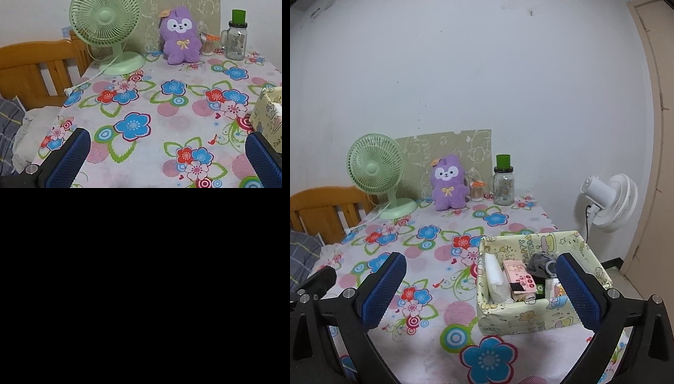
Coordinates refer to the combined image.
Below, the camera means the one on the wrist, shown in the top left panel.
The purple plush toy at (180, 37) is approximately 139 mm in width.
The distance from the camera to the green desk fan at (107, 22) is 495 mm.
Between the flowered table at (153, 137) and the purple plush toy at (180, 37), the one more in the foreground is the flowered table.
When the wooden headboard at (25, 70) and the green lid at (239, 17) are compared by distance to the camera, the closer is the green lid.
